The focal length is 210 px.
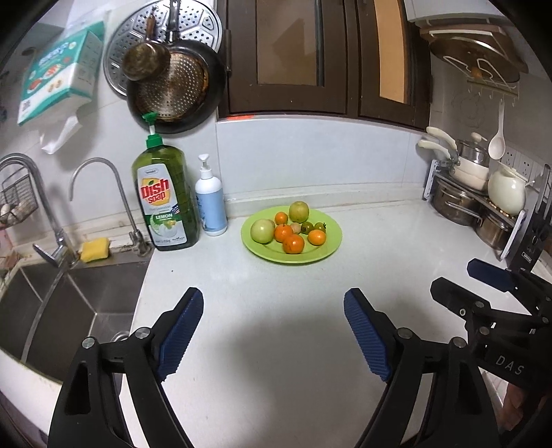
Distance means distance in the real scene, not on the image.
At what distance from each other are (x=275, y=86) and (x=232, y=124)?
6.61 inches

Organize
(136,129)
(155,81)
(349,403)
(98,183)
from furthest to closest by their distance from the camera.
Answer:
(98,183) > (136,129) > (155,81) > (349,403)

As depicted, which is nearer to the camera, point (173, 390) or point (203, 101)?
point (173, 390)

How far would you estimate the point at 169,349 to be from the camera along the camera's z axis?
7.0 centimetres

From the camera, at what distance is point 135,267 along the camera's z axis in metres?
0.408

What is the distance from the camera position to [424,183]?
650 millimetres

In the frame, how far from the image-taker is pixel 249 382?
0.214 meters

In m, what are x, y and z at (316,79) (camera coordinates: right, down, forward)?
(0.123, -0.438, 0.474)

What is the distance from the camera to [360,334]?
3.54 inches

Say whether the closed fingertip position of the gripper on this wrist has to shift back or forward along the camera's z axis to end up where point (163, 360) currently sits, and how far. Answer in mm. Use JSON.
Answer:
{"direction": "back", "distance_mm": 67}

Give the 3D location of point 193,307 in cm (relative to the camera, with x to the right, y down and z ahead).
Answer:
(-4.1, 3.8, 9.9)

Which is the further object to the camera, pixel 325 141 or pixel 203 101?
pixel 325 141

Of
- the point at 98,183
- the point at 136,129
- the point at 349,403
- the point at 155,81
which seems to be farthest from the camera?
the point at 98,183

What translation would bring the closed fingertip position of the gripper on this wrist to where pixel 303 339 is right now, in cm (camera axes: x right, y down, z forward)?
(4.1, 11.2, 13.7)

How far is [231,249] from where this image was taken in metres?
0.440

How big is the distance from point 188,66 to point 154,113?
12.1 centimetres

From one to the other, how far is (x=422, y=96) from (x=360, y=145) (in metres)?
0.403

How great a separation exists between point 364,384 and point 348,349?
0.190ft

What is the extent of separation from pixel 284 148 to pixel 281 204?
5.85 inches

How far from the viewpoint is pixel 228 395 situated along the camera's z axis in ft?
0.647

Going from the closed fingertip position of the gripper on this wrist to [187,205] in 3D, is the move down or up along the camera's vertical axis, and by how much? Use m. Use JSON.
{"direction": "up", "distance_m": 0.092}

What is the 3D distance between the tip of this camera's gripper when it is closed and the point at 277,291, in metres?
0.223

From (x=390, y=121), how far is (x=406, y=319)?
0.614 metres

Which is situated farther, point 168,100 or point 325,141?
point 325,141

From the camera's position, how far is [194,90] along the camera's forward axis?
0.334 meters

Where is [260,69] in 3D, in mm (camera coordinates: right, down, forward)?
(-33, -435, 434)

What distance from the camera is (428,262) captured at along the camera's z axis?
0.384 m
